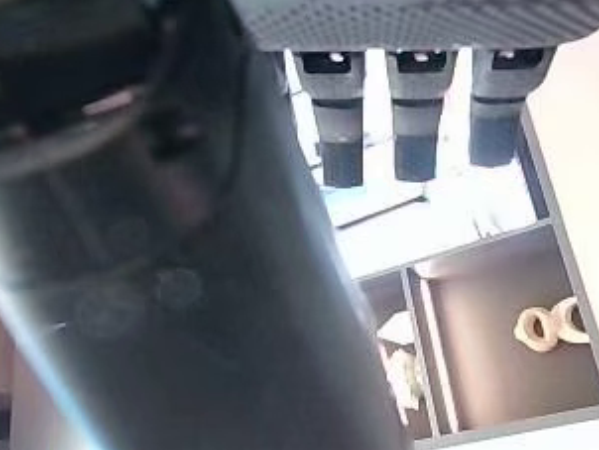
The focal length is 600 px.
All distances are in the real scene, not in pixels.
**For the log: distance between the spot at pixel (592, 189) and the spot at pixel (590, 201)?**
Around 0.1 ft.

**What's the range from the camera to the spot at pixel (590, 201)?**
Around 4.1 ft.

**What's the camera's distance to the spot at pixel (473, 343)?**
Around 4.7 ft.

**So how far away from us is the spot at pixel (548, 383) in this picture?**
Around 4.4 ft.

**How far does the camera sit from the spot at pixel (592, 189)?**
Around 4.1 ft.

